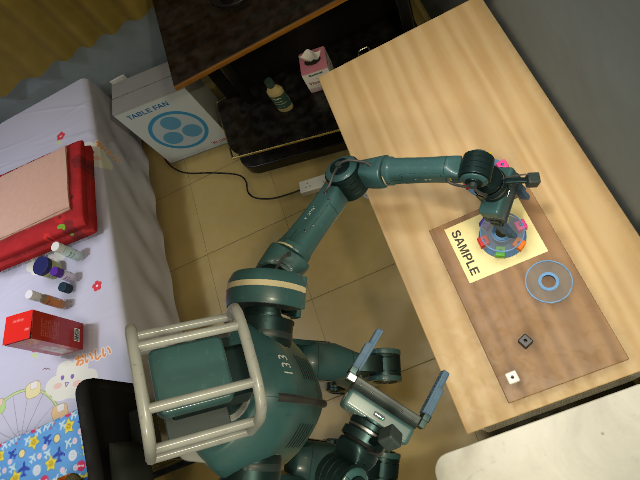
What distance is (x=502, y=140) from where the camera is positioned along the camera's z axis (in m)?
1.358

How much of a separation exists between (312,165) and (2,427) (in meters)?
1.615

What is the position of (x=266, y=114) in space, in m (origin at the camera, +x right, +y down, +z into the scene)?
(-0.233, -0.547, 2.322)

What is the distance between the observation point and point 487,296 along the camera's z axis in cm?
123.0

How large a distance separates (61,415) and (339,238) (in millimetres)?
1250

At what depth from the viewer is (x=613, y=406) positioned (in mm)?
1118

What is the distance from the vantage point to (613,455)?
1.089m

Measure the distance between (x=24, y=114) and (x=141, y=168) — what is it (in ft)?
1.928

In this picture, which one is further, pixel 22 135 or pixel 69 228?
pixel 22 135

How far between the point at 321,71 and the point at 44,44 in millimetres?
1230

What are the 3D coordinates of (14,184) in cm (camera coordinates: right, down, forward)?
(-127.4, -23.1, 222.0)

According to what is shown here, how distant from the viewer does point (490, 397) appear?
1163mm

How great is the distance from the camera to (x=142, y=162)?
269.3 cm

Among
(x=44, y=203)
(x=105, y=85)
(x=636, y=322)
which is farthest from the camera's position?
(x=105, y=85)

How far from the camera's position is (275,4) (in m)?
1.810

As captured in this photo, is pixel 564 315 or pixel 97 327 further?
pixel 97 327

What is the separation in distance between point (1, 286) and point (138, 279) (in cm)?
58.2

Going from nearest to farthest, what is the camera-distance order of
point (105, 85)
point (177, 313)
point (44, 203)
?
point (44, 203) < point (177, 313) < point (105, 85)

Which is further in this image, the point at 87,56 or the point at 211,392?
the point at 87,56

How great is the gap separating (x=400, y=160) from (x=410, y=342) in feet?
3.513

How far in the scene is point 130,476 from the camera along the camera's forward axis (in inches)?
58.58

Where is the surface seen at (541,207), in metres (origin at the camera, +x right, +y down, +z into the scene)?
(0.527, -0.077, 1.268)

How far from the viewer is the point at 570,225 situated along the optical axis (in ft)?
4.042
